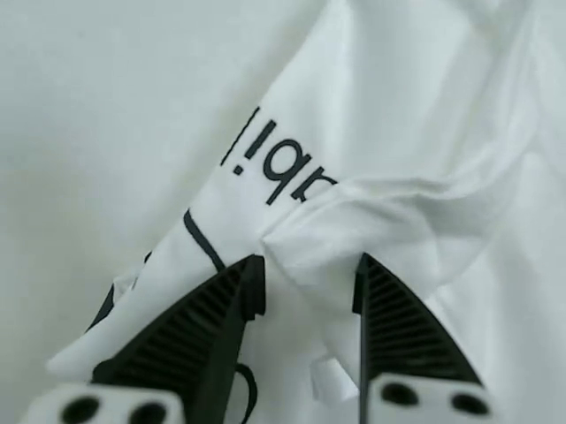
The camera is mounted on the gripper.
Looking at the surface at x=178, y=89 and the surface at x=26, y=333, the camera sits closer to the surface at x=178, y=89.
Looking at the surface at x=546, y=321 and the surface at x=283, y=36, the camera sits closer to the surface at x=283, y=36.
From the lens, the surface at x=139, y=111 is about 14 cm away.
The segment joining the surface at x=345, y=215 and the surface at x=283, y=36 has a length of 6 cm.
The distance separating the surface at x=139, y=111 and the surface at x=546, y=321 is roughly 17 cm.
The camera depth at the surface at x=202, y=105 is 14 cm.
The camera sees the surface at x=345, y=215 at a depth of 14 cm.
